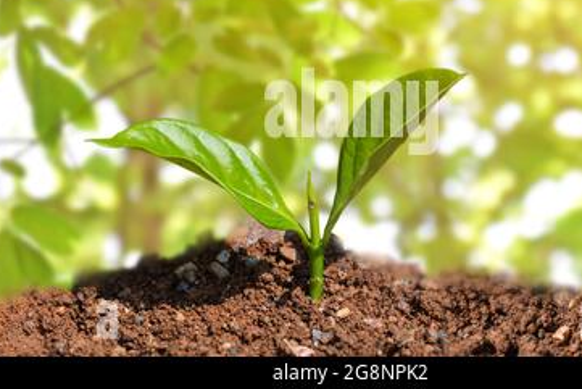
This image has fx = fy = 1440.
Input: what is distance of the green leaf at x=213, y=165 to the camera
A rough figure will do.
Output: 34 cm
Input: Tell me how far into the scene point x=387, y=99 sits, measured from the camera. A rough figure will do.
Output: 34 cm
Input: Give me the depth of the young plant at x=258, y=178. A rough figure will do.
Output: 35 cm
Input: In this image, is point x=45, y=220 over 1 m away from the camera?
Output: no
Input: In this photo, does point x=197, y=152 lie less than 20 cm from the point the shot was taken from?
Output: no
